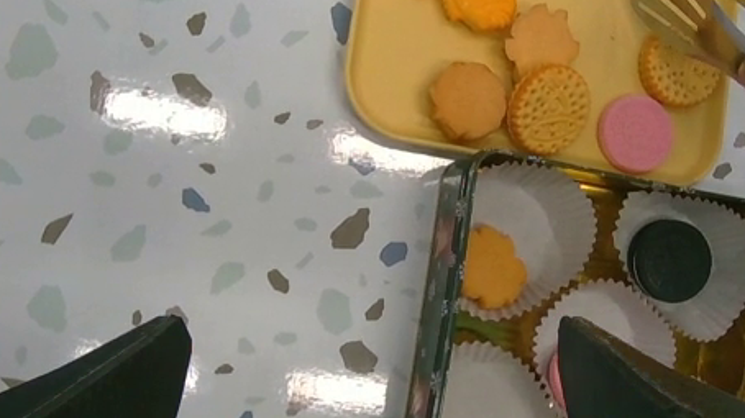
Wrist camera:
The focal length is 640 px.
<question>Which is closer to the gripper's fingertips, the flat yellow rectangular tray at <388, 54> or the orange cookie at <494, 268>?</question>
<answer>The orange cookie.</answer>
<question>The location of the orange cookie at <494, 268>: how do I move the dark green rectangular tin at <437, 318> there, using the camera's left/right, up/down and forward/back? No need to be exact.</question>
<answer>3 cm to the right, then 2 cm up, then 2 cm forward.</answer>
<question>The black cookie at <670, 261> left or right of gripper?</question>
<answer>Right.</answer>
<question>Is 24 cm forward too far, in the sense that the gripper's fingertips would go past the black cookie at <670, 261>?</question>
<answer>Yes.</answer>
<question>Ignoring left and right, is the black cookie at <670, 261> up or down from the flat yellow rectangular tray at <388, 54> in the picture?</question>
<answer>Down.</answer>
